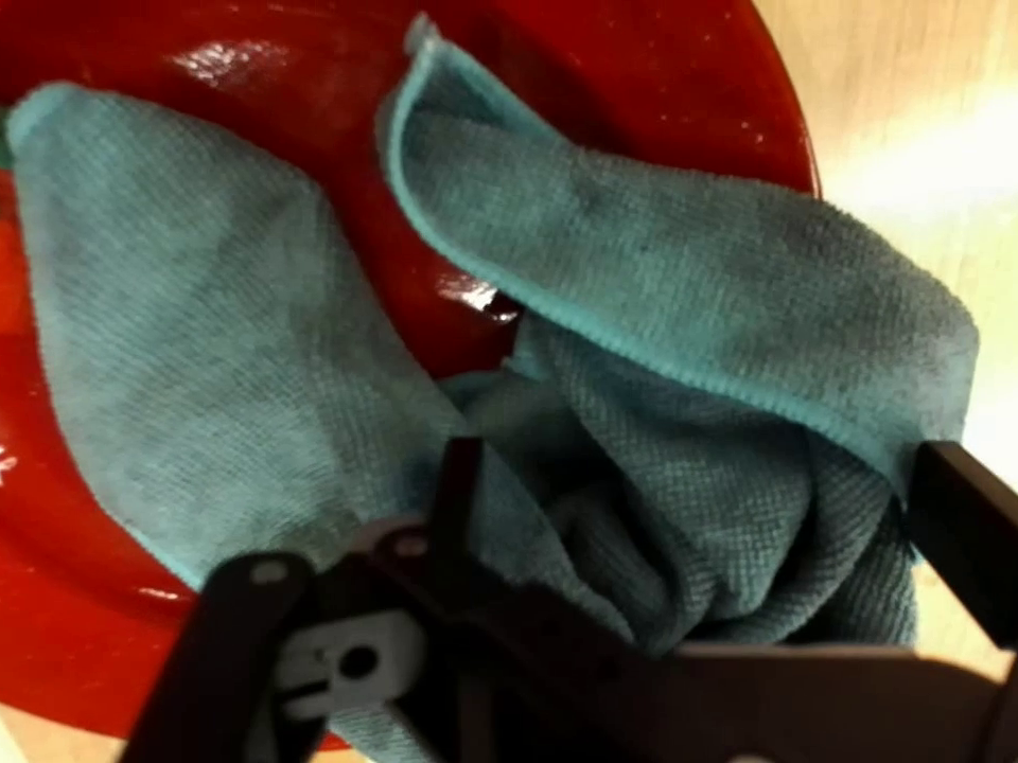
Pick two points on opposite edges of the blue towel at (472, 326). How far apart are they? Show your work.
True span ≈ 19.3 cm
Opposite edges: (30, 260), (966, 400)
Apparent span = sqrt((966 - 30)^2 + (400 - 260)^2) = 946 px
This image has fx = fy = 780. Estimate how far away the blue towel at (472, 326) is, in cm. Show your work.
Depth = focal length * true span / apparent span = 780 * 19.3 / 946 = 15.9 cm
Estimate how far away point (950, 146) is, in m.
0.209
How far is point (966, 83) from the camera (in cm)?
20.1
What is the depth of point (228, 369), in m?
0.164
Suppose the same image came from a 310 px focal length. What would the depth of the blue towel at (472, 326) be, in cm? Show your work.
Depth = focal length * true span / apparent span = 310 * 19.3 / 946 = 6.3 cm
